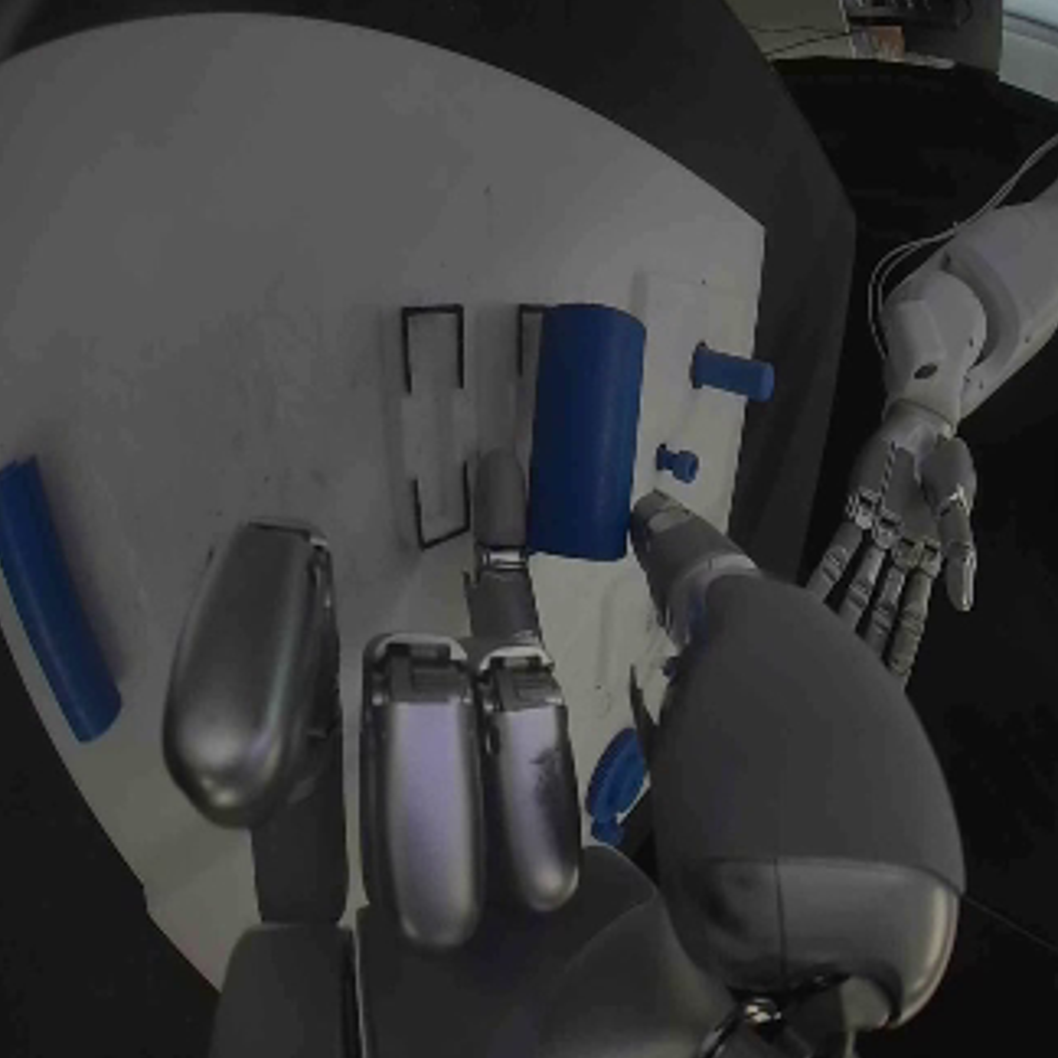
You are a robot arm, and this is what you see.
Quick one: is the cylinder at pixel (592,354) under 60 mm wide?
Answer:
yes
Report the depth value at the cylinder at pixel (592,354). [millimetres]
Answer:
around 113 mm
